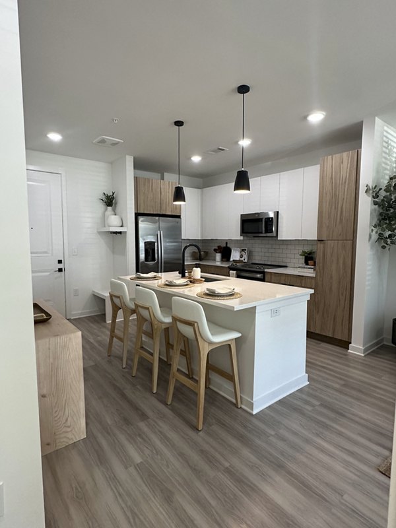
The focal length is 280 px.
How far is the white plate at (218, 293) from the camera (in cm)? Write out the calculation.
Edges: (204, 291), (234, 293)
Physical span ≈ 25.0 cm
Span in pixels = √((234 - 204)² + (293 - 291)²) = 30 px
Depth = focal length · physical span / span in pixels = 280 · 25.0 / 30 = 233.3 cm
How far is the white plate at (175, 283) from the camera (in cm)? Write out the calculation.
Edges: (164, 284), (190, 282)
Physical span ≈ 25.8 cm
Span in pixels = √((190 - 164)² + (284 - 282)²) = 26 px
Depth = focal length · physical span / span in pixels = 280 · 25.8 / 26 = 277.8 cm
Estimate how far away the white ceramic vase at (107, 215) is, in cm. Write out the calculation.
Edges: (113, 209), (104, 225)
Physical span ≈ 32.1 cm
Span in pixels = √((113 - 104)² + (225 - 209)²) = 18 px
Depth = focal length · physical span / span in pixels = 280 · 32.1 / 18 = 499.3 cm
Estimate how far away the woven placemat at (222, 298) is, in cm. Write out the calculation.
Edges: (196, 295), (241, 296)
Physical span ≈ 37.0 cm
Span in pixels = √((241 - 196)² + (296 - 295)²) = 45 px
Depth = focal length · physical span / span in pixels = 280 · 37.0 / 45 = 230.2 cm
